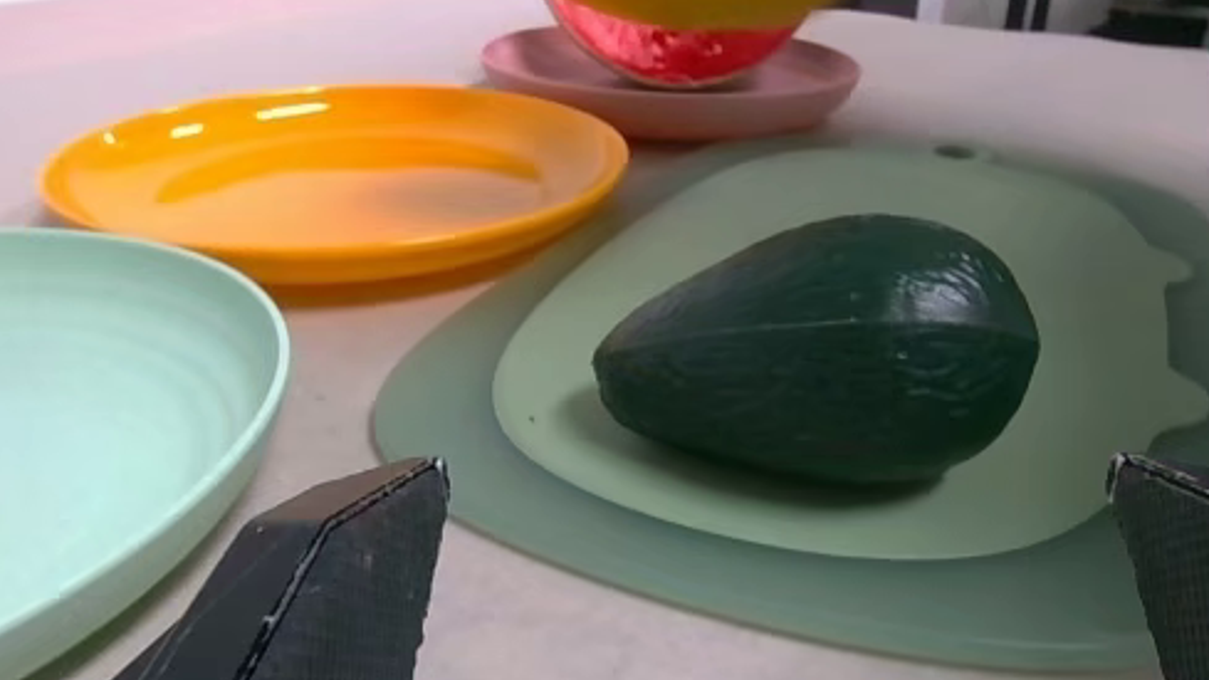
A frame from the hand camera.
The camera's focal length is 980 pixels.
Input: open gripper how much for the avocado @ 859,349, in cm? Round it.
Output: 5
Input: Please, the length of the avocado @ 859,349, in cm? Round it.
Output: 9
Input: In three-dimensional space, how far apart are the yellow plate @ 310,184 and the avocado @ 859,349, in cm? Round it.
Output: 26
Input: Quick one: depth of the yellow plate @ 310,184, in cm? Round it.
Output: 35
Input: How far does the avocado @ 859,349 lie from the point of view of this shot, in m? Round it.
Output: 0.17
